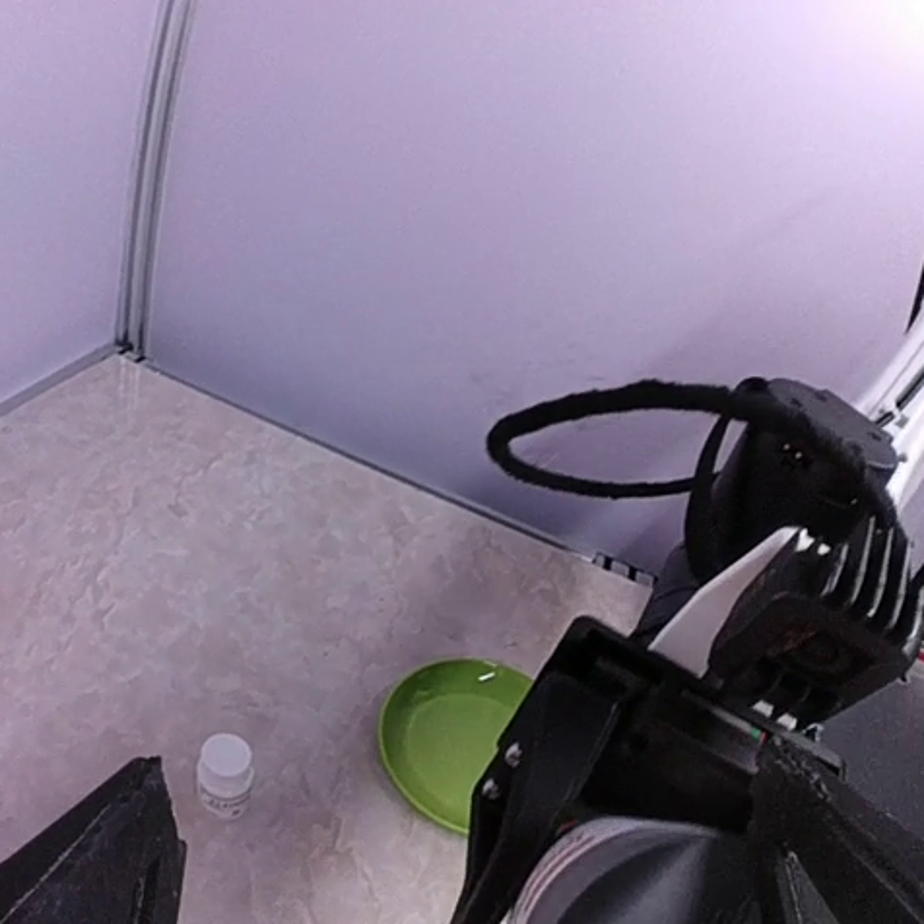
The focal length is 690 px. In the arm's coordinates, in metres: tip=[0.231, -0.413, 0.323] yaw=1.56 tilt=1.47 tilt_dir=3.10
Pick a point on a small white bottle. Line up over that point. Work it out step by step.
Small white bottle: at (226, 759)
Where the gripper would land: below the picture
Gap right in the picture ≈ -0.062 m
Gap up in the picture ≈ 0.148 m
Picture right, in the arm's axes = (cos(yaw), sin(yaw)) = (cos(1.56), sin(1.56)) = (0.011, 1.000)
Picture up, in the arm's axes = (-sin(yaw), cos(yaw)) = (-1.000, 0.011)
Move = gap right × picture right + gap up × picture up = -0.062 × (0.011, 1.000) + 0.148 × (-1.000, 0.011) = (-0.149, -0.060) m
New position = tip + move = (0.231, -0.413) + (-0.149, -0.060) = (0.082, -0.473) m
Distance to move = √((-0.149)² + (-0.060)²) = 0.161 m
Lined up before the move (within 0.02 m)? 0.161 ≥ 0.02, so no
